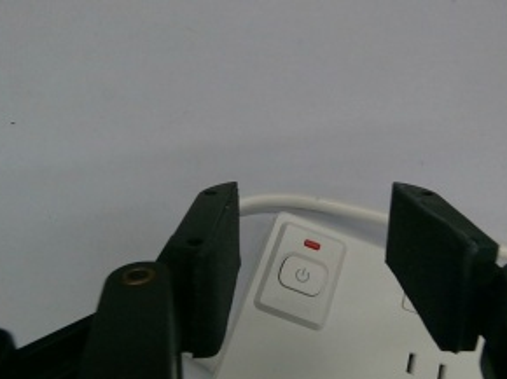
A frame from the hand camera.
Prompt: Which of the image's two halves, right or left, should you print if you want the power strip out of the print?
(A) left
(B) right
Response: (A) left

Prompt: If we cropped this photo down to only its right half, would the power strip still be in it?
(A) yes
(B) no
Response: (A) yes

